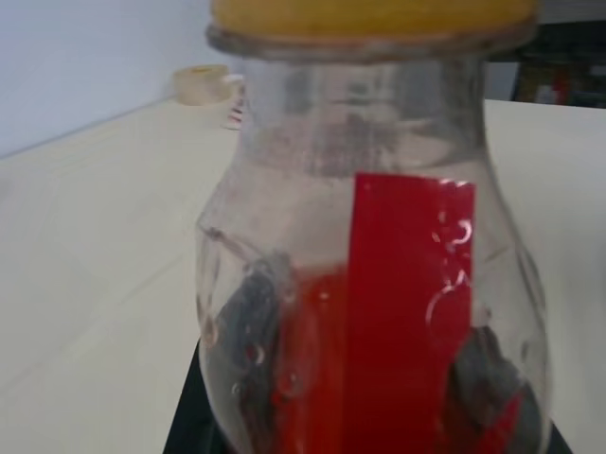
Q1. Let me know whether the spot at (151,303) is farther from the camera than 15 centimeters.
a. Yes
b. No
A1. a

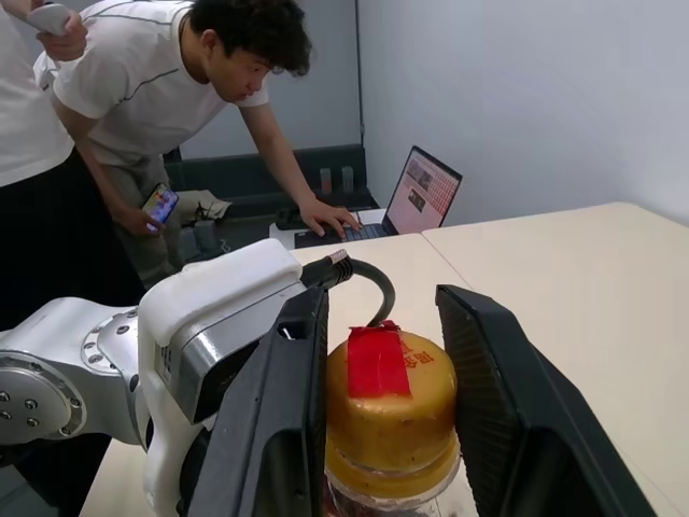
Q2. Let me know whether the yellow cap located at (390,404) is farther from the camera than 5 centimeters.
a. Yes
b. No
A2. a

